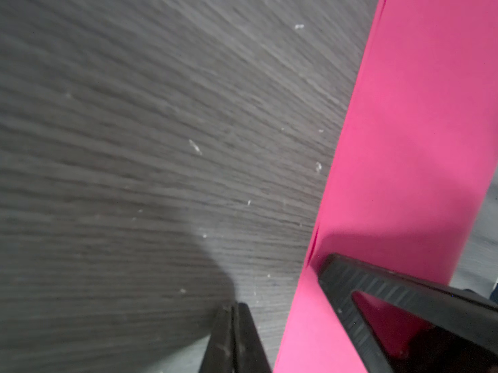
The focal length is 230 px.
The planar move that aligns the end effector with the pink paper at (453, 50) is 4.6 inches right and 3.8 inches up.
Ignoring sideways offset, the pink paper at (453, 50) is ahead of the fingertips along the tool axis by 2.8 inches.
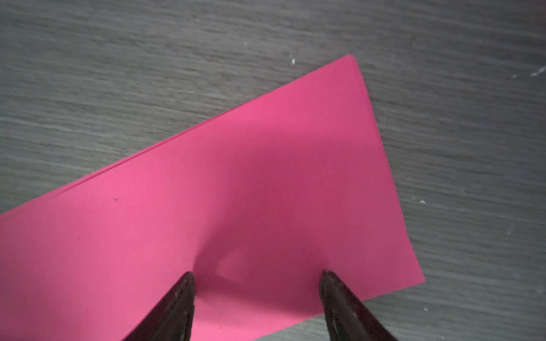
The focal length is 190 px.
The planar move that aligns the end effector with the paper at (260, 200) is 0.1 inches left and 1.4 inches up.
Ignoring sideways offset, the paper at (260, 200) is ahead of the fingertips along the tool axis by 0.5 inches.
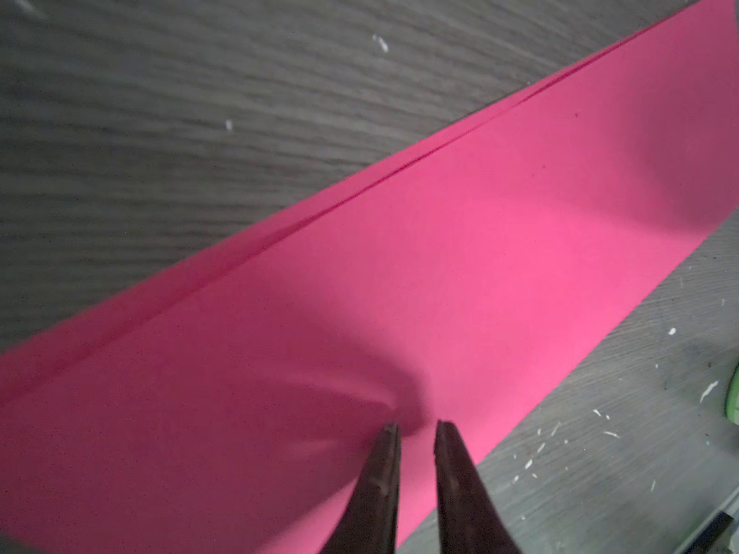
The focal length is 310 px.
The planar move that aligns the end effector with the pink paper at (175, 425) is 1.9 inches left and 1.3 inches up.
